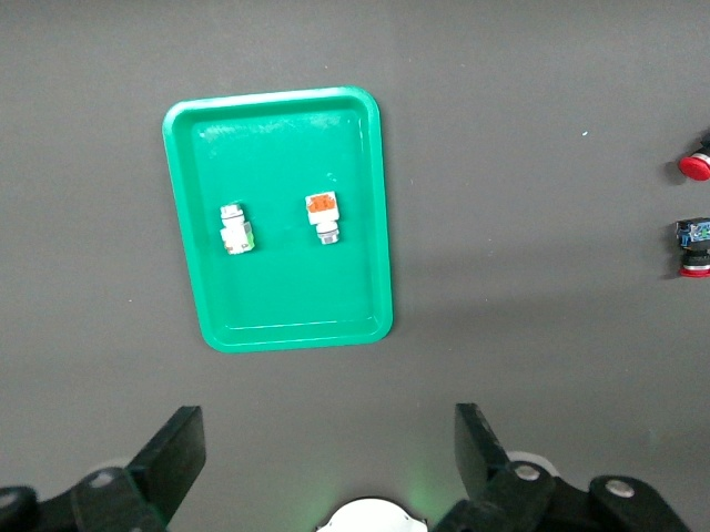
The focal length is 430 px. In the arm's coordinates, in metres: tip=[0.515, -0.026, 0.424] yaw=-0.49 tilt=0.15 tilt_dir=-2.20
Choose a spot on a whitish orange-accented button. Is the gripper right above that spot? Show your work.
Whitish orange-accented button: at (322, 218)
Going straight down, the gripper lands at: (357, 240)
Offset right in the image ≈ -0.043 m
Offset up in the image ≈ 0.034 m
Image right, in the arm's axes = (cos(yaw), sin(yaw)) = (cos(-0.49), sin(-0.49)) = (0.882, -0.471)
Image up, in the arm's axes = (-sin(yaw), cos(yaw)) = (0.471, 0.882)
Move = offset right × image right + offset up × image up = -0.043 × (0.882, -0.471) + 0.034 × (0.471, 0.882) = (-0.022, 0.050) m
Target = tip + move = (0.515, -0.026) + (-0.022, 0.050) = (0.493, 0.024) m
Length of the move = √((-0.022)² + 0.050²) = 0.055 m
Lined up (within 0.02 m)? 0.055 ≥ 0.02, so no
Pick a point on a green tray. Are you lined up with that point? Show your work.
Green tray: at (290, 288)
Going straight down, the gripper lands at: (357, 240)
Offset right in the image ≈ -0.095 m
Offset up in the image ≈ -0.066 m
Image right, in the arm's axes = (cos(yaw), sin(yaw)) = (cos(-0.49), sin(-0.49)) = (0.882, -0.471)
Image up, in the arm's axes = (-sin(yaw), cos(yaw)) = (0.471, 0.882)
Move = offset right × image right + offset up × image up = -0.095 × (0.882, -0.471) + (-0.066) × (0.471, 0.882) = (-0.115, -0.013) m
Target = tip + move = (0.515, -0.026) + (-0.115, -0.013) = (0.400, -0.039) m
Length of the move = √((-0.115)² + (-0.013)²) = 0.116 m
Lined up (within 0.02 m)? 0.116 ≥ 0.02, so no
